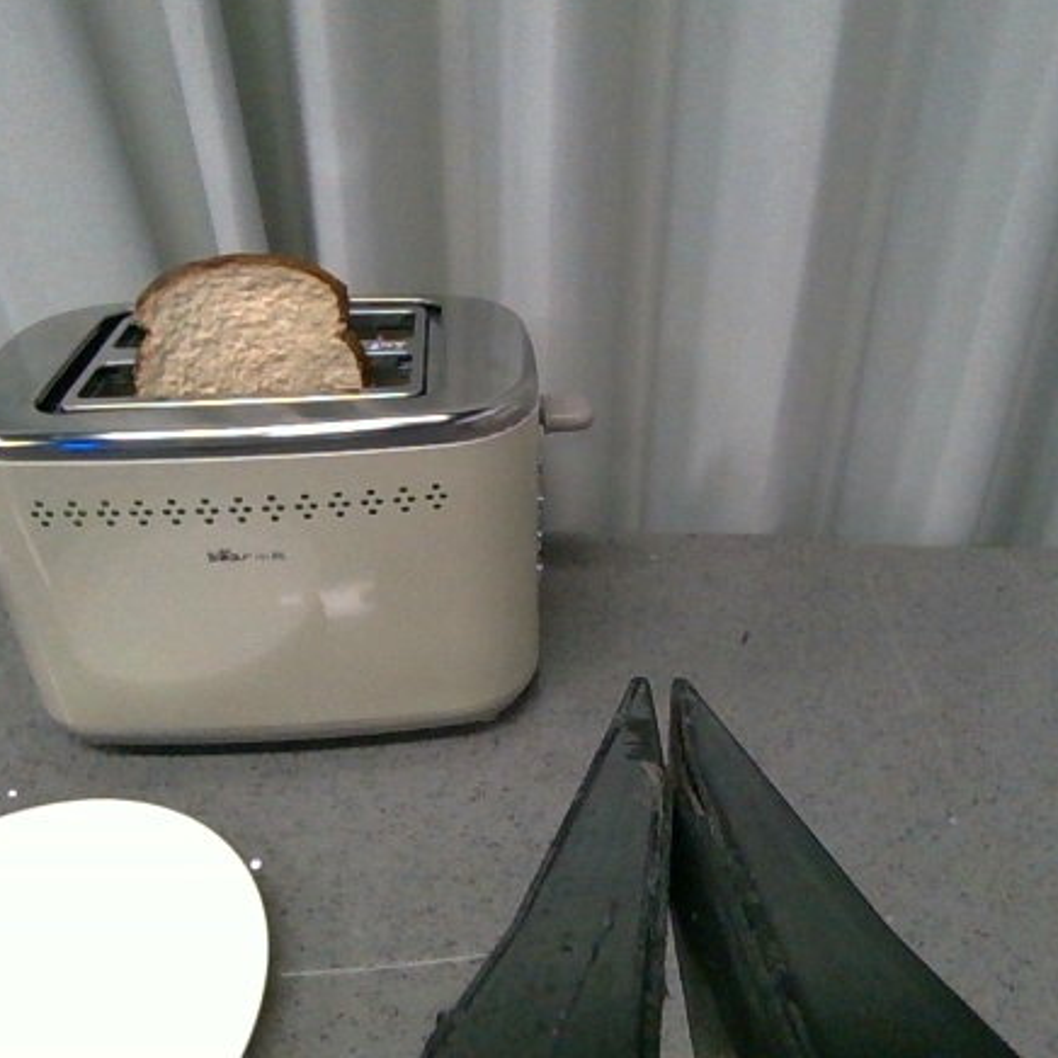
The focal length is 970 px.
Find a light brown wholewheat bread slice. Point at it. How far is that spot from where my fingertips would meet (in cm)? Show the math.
Where the fingertips would meet: pixel (630, 704), depth ≈ 10.0 cm
Light brown wholewheat bread slice: pixel (251, 331), depth ≈ 41.8 cm
Ahead = object depth - fingertip depth = 41.8 - 10.0 = 31.8 cm
Right of the fingertips ≈ -13.9 cm
Down from the fingertips ≈ -9.0 cm
Straight-line distance = √(ahead² + right² + down²) = √(31.8² + (-13.9)² + (-9.0)²) = 35.9 cm
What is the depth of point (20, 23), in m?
0.495
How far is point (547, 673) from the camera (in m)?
0.530
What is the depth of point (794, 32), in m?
0.501
